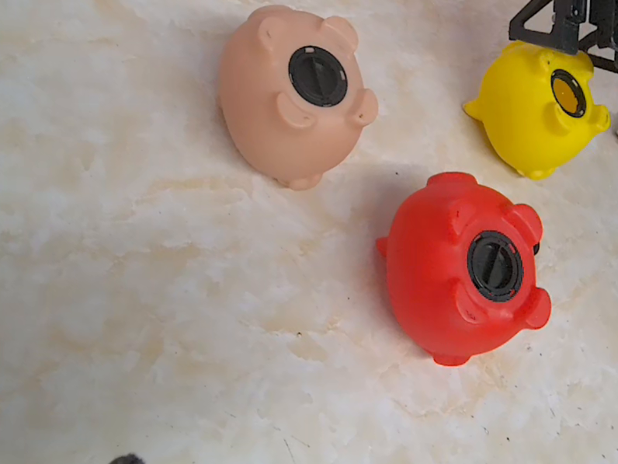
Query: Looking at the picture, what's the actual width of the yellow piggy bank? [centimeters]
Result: 11.5 centimetres
